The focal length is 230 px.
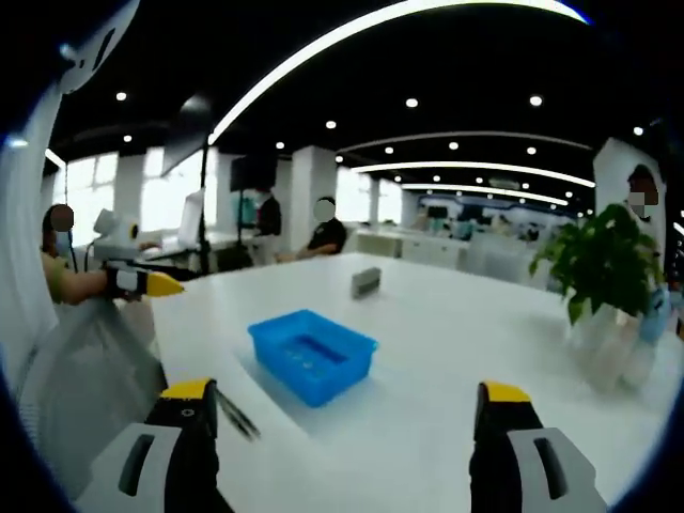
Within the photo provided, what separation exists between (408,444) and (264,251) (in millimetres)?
2523

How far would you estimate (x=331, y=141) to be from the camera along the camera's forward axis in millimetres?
3936

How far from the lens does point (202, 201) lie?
77.2cm

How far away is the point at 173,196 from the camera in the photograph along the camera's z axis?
2.98m

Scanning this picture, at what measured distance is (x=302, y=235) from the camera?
405.2cm

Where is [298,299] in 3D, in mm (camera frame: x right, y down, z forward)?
(-124, 74, 599)

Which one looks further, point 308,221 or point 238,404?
point 308,221

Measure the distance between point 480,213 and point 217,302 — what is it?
5.61 m

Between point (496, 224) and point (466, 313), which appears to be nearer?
point (466, 313)

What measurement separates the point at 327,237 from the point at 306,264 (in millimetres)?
1123

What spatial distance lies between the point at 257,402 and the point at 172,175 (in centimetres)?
436.5

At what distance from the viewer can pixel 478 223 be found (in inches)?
183.11

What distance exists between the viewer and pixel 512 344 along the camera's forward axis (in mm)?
366

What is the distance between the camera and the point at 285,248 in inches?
179.17

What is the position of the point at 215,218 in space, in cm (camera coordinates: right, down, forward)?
(-245.6, -101.9, 371.1)

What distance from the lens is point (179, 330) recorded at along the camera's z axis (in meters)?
0.37
